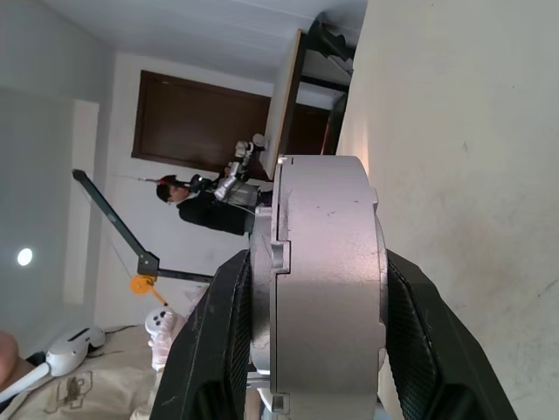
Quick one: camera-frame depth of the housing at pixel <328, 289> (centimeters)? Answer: 7.7 cm.
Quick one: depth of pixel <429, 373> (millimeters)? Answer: 65 mm.
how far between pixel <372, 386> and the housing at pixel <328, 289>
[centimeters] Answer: 2.4 cm.
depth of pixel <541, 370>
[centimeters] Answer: 18.4 cm.
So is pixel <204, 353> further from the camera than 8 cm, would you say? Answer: No.
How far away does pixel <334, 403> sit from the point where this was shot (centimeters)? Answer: 7.9 cm.
